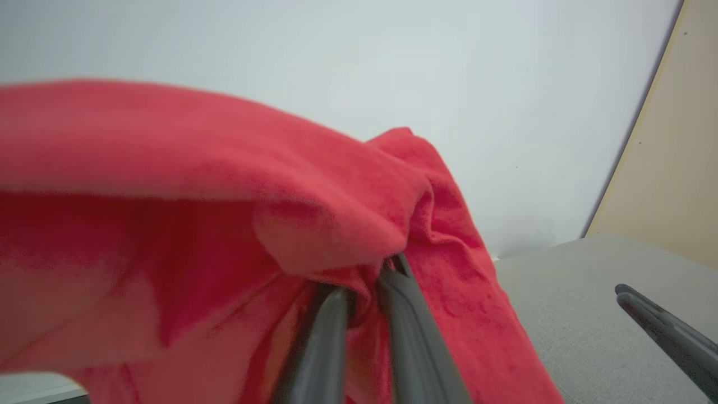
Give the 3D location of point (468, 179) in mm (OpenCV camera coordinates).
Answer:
(338, -108, 849)

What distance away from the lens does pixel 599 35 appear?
87.9cm

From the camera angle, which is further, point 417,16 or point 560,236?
point 560,236

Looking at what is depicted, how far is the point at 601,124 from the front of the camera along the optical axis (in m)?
1.086

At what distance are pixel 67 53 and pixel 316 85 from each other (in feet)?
1.235

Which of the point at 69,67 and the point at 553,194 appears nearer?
the point at 69,67

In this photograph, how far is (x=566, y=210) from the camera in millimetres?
1219

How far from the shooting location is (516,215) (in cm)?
104.3

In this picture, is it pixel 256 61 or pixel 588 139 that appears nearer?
pixel 256 61

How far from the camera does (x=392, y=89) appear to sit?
621 millimetres

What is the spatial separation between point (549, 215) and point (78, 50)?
1.473m

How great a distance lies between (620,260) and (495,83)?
61.6 centimetres

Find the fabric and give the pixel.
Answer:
(224, 195)

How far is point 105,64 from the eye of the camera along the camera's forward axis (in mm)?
381

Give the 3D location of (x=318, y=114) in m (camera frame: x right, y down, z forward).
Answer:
(-0.086, -0.205, 0.564)

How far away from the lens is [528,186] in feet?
3.320

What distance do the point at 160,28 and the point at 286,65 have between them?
0.650ft

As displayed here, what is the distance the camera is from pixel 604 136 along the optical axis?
1.133 meters
